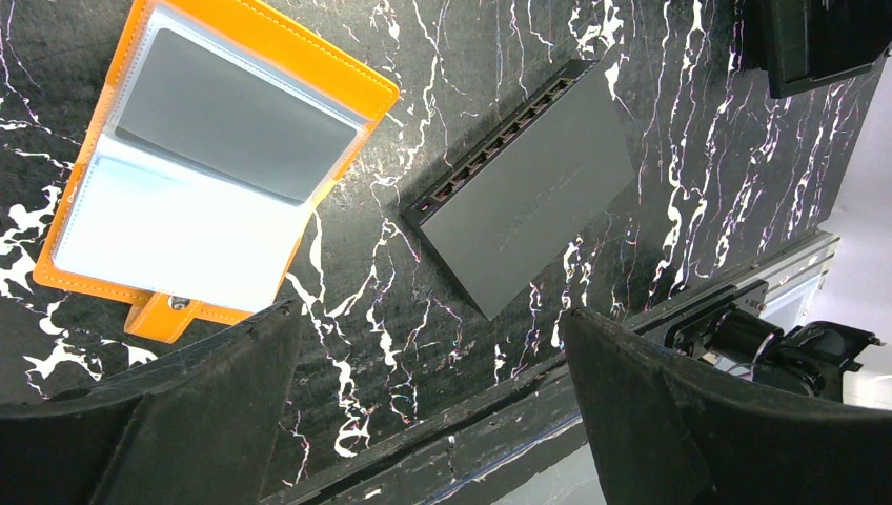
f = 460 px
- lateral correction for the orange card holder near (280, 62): Left: 6.0 cm.
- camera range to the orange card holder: 18.0 cm.
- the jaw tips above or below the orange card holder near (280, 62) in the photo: Below.
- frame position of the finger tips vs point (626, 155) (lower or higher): Lower.
